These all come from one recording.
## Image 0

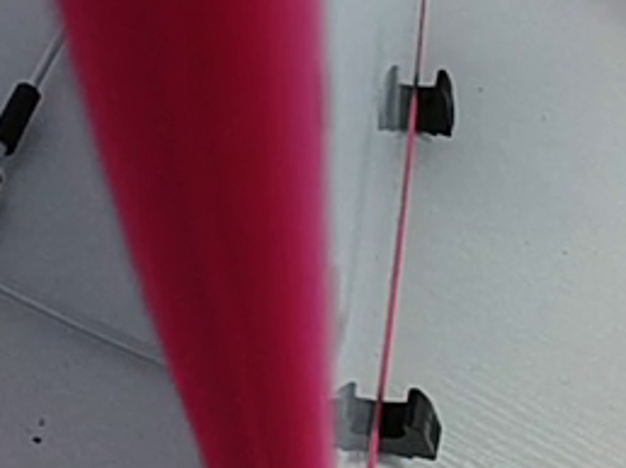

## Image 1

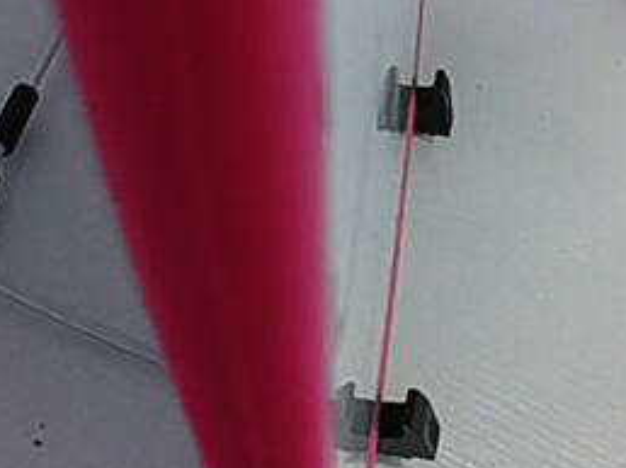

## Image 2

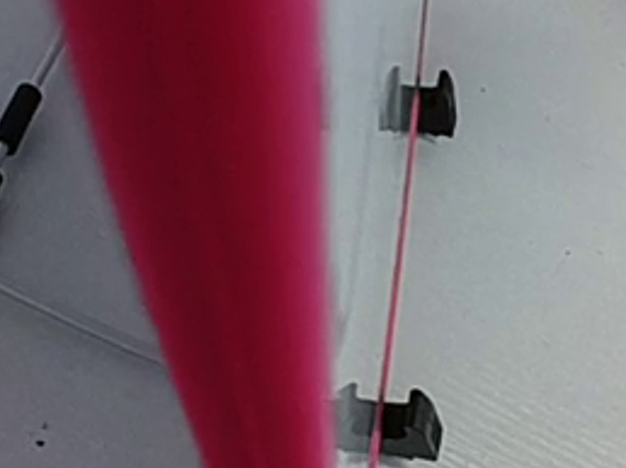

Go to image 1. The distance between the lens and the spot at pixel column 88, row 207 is 29 cm.
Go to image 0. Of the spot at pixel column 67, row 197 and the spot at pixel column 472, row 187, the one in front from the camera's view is the spot at pixel column 67, row 197.
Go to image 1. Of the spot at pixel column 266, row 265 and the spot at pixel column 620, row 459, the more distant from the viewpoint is the spot at pixel column 620, row 459.
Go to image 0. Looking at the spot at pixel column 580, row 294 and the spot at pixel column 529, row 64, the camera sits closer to the spot at pixel column 580, row 294.
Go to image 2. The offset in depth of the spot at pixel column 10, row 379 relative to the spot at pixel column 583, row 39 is -22 cm.
